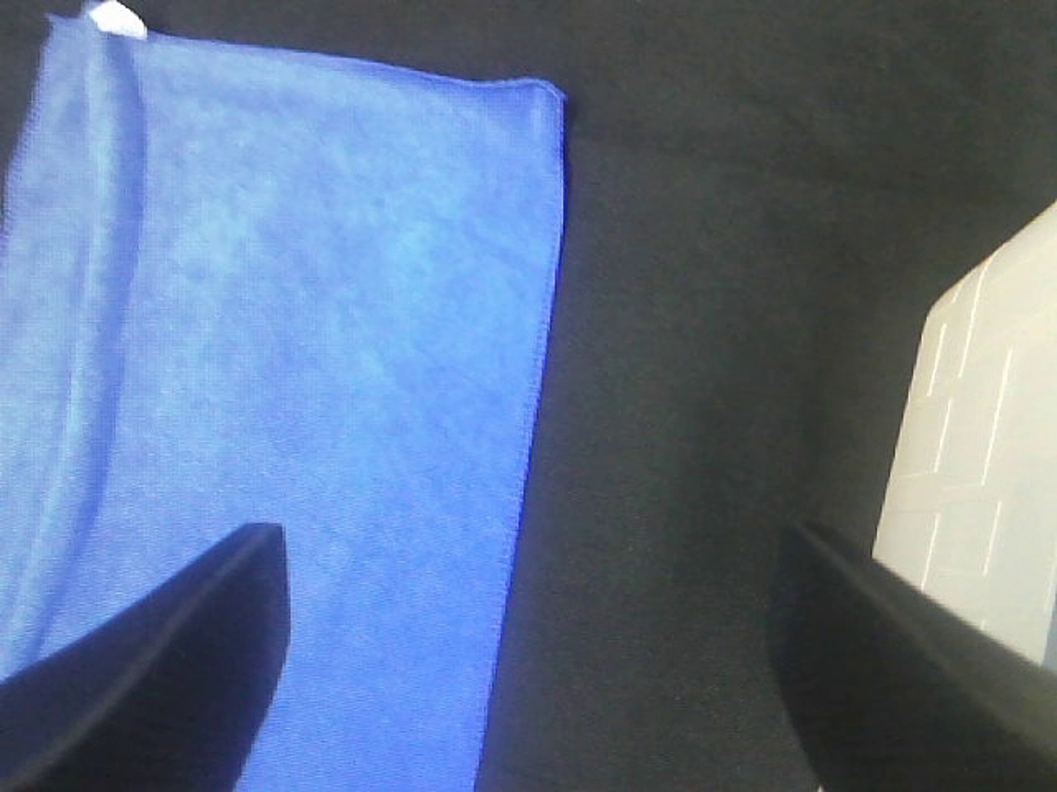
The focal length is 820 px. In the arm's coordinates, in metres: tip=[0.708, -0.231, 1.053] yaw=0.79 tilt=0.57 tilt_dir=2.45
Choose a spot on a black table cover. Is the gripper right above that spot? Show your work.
Black table cover: at (710, 330)
Spot straight below the gripper: (545, 547)
Error right in the image ≈ 0.085 m
Error up in the image ≈ 0.111 m
Image right, in the arm's axes = (cos(yaw), sin(yaw)) = (cos(0.79), sin(0.79)) = (0.704, 0.710)
Image up, in the arm's axes = (-sin(yaw), cos(yaw)) = (-0.710, 0.704)
Move = error right · image right + error up · image up = 0.085 · (0.704, 0.710) + 0.111 · (-0.710, 0.704) = (-0.019, 0.138) m
Goal = tip + move = (0.708, -0.231) + (-0.019, 0.138) = (0.689, -0.093) m
Length of the move = √((-0.019)² + 0.138²) = 0.139 m
Lined up (within 0.02 m)? 0.139 ≥ 0.02, so no
